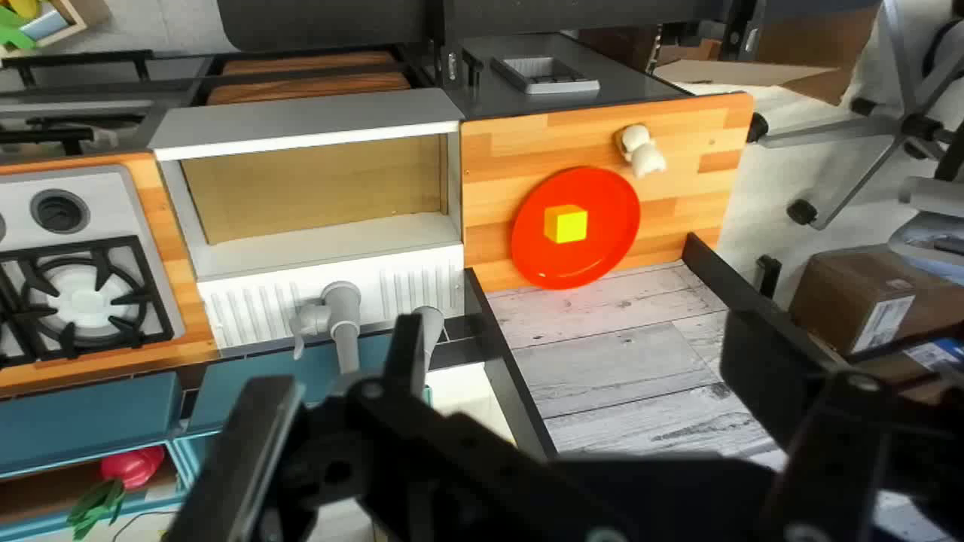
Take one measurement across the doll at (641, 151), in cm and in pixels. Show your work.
True size ≈ 6.8 cm
Opposite edges: (628, 126), (652, 172)
Size in the image = √((652 - 628)² + (172 - 126)²) = 52 px
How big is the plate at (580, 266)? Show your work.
True size ≈ 19.4 cm
Opposite edges: (516, 271), (630, 184)
Size in the image = √((630 - 516)² + (271 - 184)²) = 143 px
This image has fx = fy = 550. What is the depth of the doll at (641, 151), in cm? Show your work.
Distance from the camera = focal length · true size / size in the image = 550 · 6.8 / 52 = 71.9 cm
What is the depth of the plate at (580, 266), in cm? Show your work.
Distance from the camera = focal length · true size / size in the image = 550 · 19.4 / 143 = 74.6 cm
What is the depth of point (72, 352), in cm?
66.2
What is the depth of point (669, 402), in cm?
63.8
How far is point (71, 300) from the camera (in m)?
0.638
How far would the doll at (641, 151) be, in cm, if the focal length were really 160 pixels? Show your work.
Distance from the camera = focal length · true size / size in the image = 160 · 6.8 / 52 = 20.9 cm
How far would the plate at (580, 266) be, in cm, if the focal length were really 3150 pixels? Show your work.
Distance from the camera = focal length · true size / size in the image = 3150 · 19.4 / 143 = 427.3 cm
